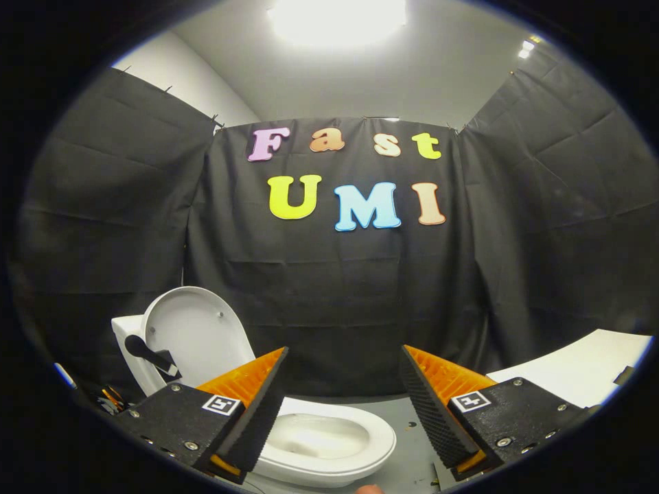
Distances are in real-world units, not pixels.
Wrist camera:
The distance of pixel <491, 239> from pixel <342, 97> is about 272.7 cm.
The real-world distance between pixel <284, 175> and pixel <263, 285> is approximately 77.2 cm.
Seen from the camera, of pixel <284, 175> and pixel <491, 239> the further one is pixel <284, 175>.
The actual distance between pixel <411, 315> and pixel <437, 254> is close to 41.8 cm.
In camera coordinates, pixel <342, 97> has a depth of 234.7 cm.
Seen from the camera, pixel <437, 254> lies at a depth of 114.9 cm.
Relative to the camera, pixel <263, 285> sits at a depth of 114.3 cm.
